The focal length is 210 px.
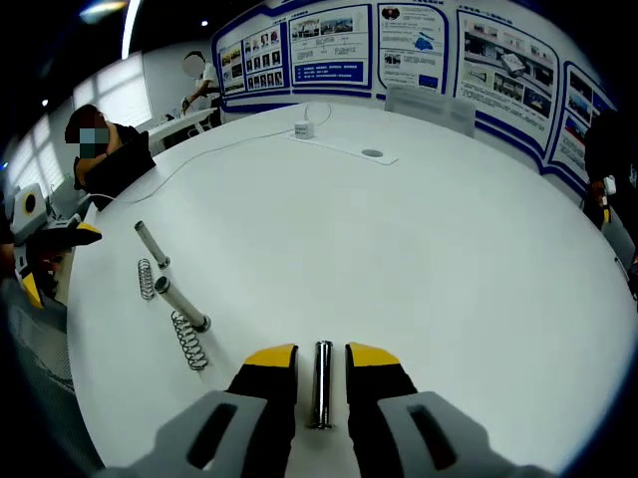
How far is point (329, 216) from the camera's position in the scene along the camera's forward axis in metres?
0.23

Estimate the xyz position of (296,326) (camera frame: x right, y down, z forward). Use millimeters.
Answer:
(-19, 57, 141)

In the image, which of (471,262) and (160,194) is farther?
(160,194)

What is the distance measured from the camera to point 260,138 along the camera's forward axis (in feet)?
1.50

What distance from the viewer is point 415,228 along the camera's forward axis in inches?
8.31

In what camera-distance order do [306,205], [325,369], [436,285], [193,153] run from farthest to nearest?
[193,153] → [306,205] → [436,285] → [325,369]

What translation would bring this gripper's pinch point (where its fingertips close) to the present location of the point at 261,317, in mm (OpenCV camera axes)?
(-50, -9, 21)

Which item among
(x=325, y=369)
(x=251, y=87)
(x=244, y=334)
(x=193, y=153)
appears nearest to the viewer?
(x=325, y=369)

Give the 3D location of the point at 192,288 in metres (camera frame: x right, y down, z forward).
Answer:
(-0.118, 0.038, 0.163)

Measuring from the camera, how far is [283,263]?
18.2 cm

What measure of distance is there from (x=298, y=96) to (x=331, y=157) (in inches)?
105.95

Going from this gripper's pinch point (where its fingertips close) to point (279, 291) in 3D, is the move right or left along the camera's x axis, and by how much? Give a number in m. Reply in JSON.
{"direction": "left", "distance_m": 0.038}

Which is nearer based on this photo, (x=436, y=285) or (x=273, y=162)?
(x=436, y=285)

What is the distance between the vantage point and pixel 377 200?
0.25 meters

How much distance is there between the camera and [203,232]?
215 millimetres

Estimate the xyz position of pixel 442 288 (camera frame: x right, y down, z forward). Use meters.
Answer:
(0.103, 0.036, 0.158)

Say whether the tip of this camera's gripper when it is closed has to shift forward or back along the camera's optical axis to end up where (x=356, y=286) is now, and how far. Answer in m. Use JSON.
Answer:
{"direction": "forward", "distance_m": 0.039}

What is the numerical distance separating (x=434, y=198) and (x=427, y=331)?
0.629 feet

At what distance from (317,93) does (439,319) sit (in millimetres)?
2745

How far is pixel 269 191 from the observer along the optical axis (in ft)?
0.88

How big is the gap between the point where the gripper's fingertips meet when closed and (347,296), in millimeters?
43

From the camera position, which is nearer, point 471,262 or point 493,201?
point 471,262

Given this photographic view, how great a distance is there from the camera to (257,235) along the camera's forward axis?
20.8 cm

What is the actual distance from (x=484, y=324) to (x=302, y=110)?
91.6 centimetres

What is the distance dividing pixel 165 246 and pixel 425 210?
1.047 ft

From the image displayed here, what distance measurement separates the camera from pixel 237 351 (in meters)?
0.13

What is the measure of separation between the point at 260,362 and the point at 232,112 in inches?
184.57
